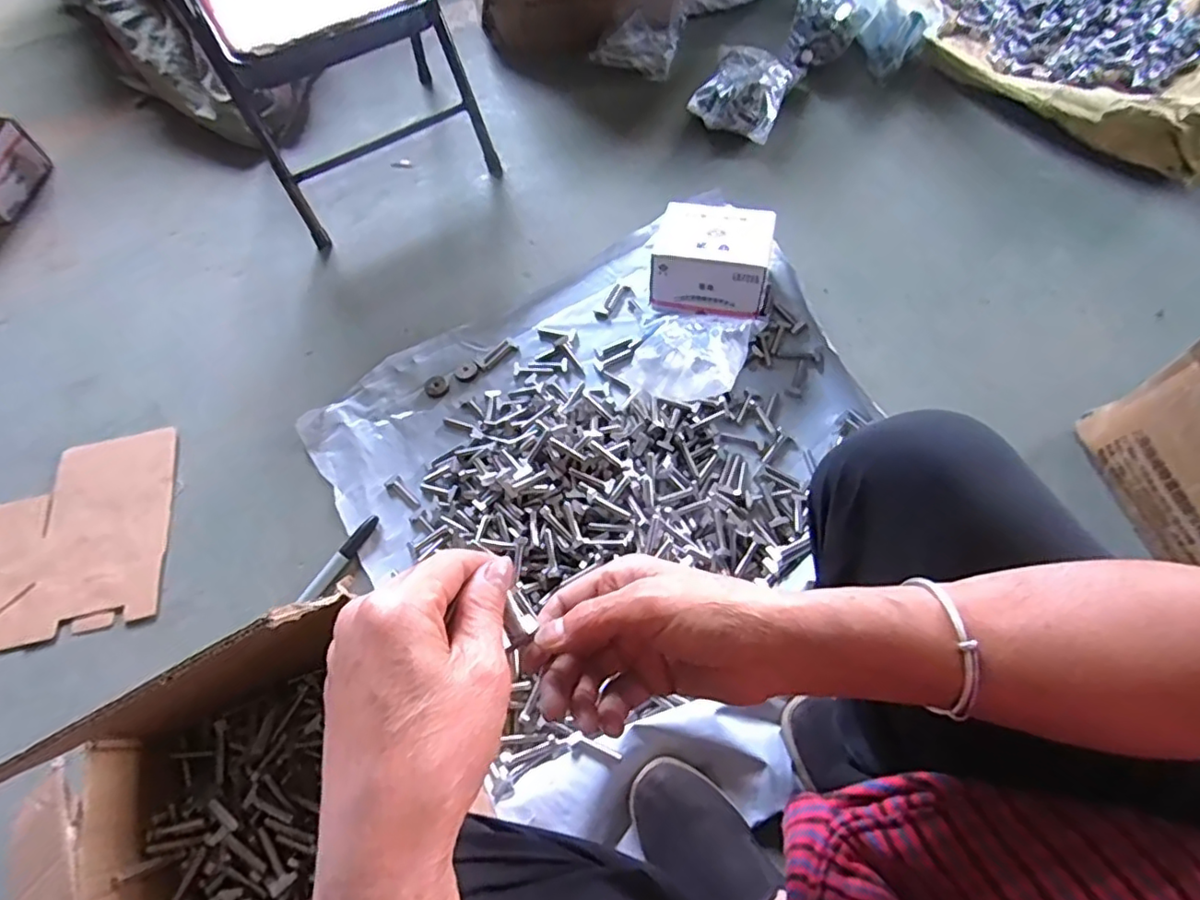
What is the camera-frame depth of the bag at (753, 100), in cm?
98.0
